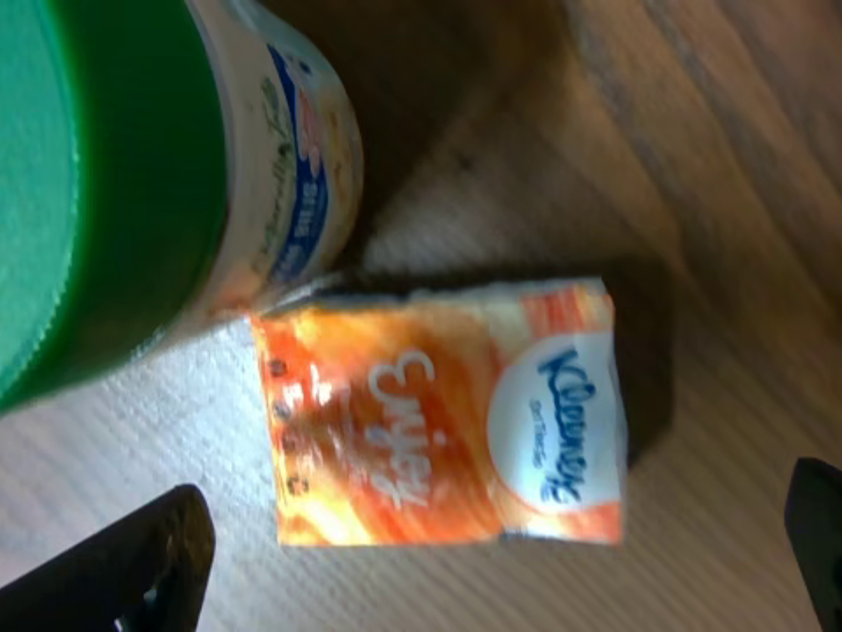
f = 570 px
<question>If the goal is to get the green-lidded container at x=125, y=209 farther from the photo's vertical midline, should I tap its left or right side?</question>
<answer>right</answer>
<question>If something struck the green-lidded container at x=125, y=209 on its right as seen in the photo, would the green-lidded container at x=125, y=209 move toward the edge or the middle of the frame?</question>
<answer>the edge</answer>
